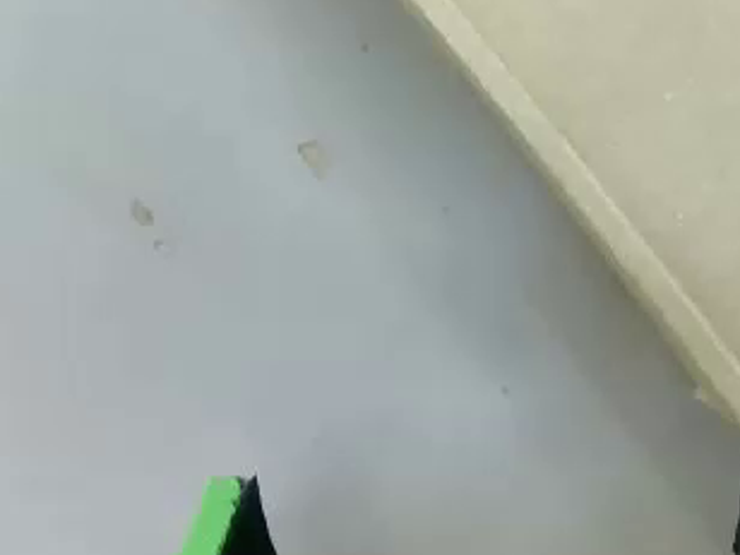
Does pixel (x=697, y=104) appear deeper in the image than pixel (x=546, y=412)?
=> No
Now find how far pixel (x=154, y=541) is from pixel (x=159, y=472). Round it.
=> ~1 inch
depth from camera for pixel (x=34, y=385)
Round it.
=> ~11 inches
Guess how far pixel (x=159, y=472) is from the lens. Round it.
=> ~10 inches
Tell me the distance between the camera and pixel (x=205, y=416). Round it.
=> ~10 inches
How far does pixel (x=421, y=277) lie from the point of view of this shot? Round it.
=> ~10 inches
How far back from the lens is pixel (x=154, y=541)? Round it.
=> ~10 inches
